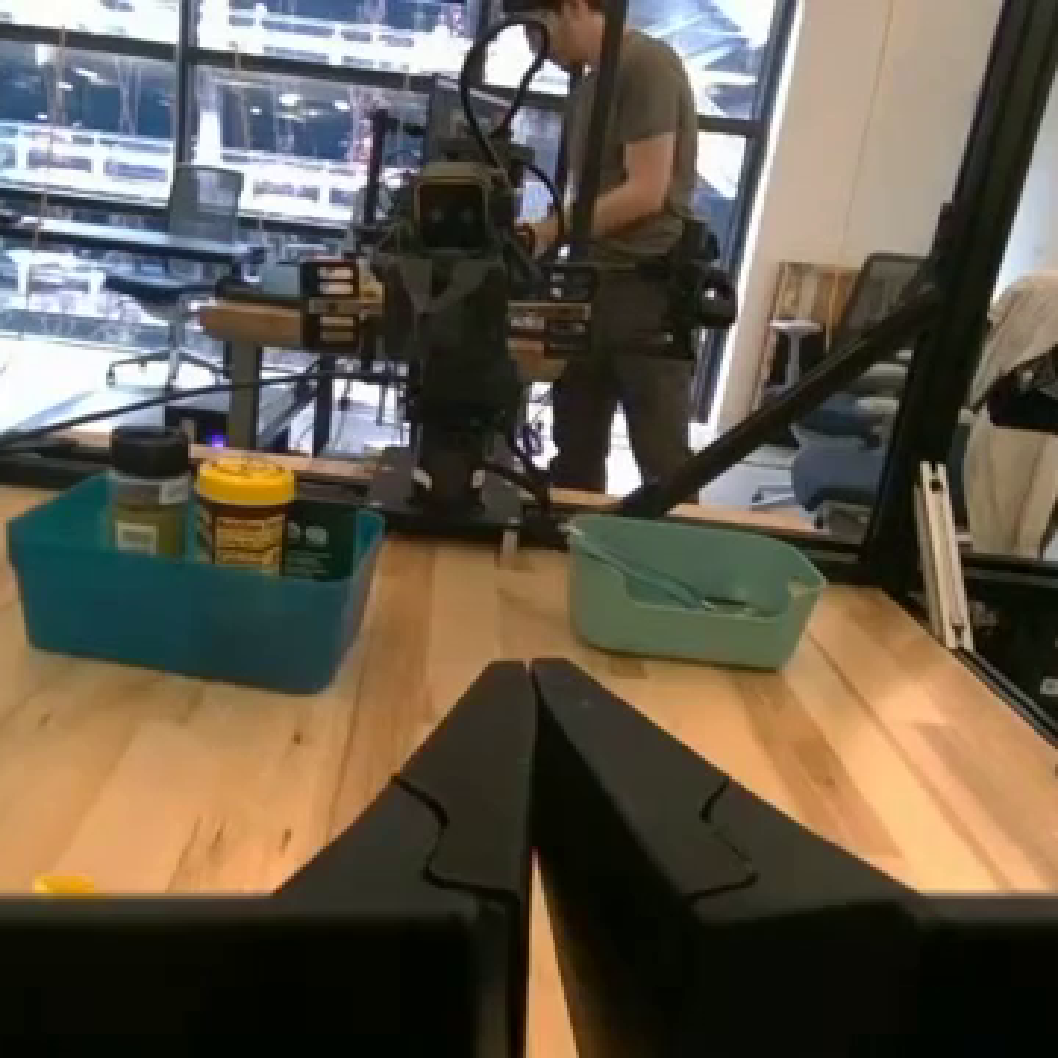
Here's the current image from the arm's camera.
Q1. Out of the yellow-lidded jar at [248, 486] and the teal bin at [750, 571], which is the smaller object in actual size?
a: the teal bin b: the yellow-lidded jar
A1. b

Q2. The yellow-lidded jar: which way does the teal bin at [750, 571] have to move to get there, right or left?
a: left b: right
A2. a

